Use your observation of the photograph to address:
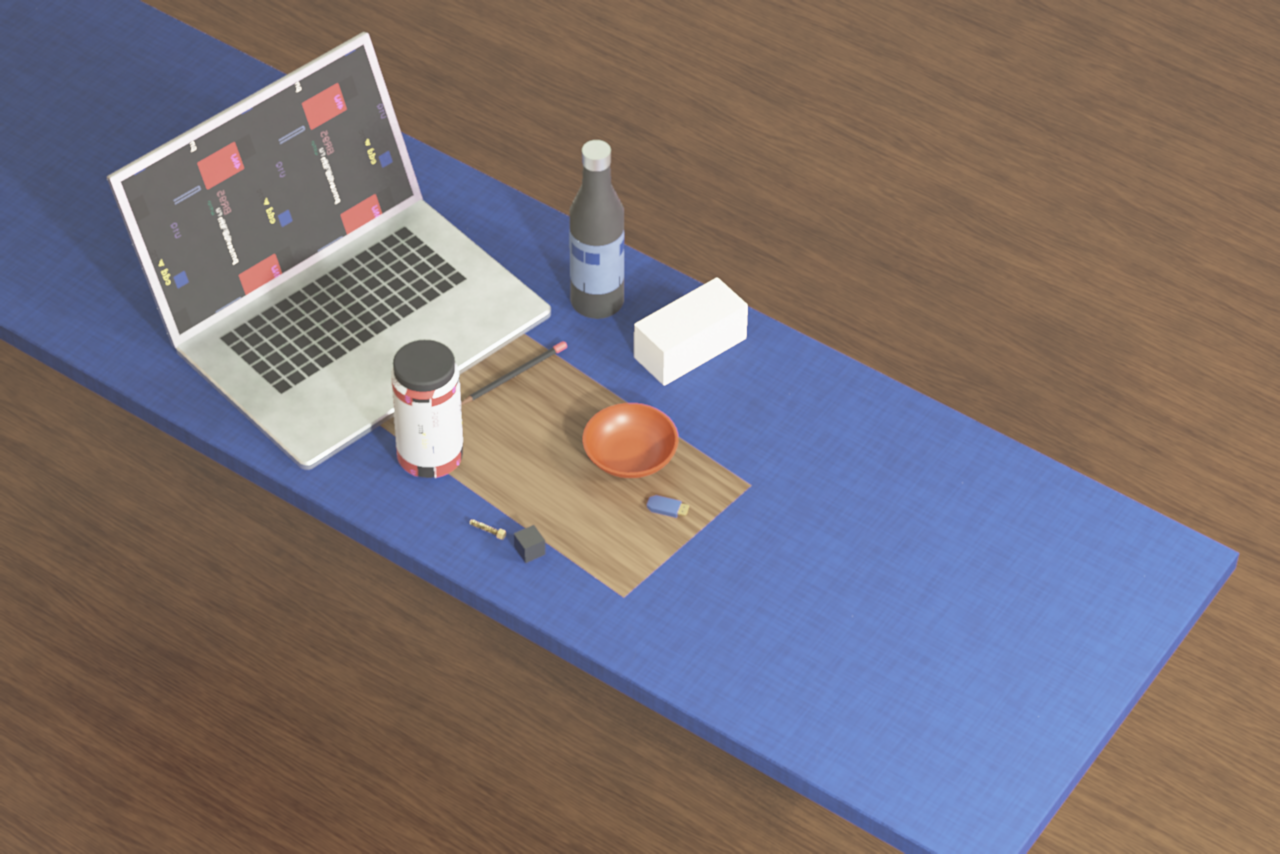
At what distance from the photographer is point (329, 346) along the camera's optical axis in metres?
3.435

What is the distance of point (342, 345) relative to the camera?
3.437 metres

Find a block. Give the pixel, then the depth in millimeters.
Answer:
(529,544), 3236 millimeters

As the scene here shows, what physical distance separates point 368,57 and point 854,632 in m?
0.867

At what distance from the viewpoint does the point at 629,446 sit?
3.352 m

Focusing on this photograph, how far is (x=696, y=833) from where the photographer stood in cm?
375.1

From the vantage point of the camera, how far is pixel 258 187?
11.304 feet

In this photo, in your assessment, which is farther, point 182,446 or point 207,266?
point 182,446

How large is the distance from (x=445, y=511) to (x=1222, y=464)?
1.296 m

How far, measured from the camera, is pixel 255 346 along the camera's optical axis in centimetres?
343.6

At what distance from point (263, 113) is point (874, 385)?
735 millimetres

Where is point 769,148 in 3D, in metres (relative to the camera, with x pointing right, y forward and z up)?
(0.189, 4.539, 0.406)

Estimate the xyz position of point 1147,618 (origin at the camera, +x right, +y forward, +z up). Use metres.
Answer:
(0.522, 3.208, -0.197)

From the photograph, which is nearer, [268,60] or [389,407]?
[389,407]

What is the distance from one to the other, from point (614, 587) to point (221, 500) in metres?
1.011

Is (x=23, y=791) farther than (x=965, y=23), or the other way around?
(x=965, y=23)

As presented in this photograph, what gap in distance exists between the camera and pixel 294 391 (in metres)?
3.392

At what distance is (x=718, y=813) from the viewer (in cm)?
377.1
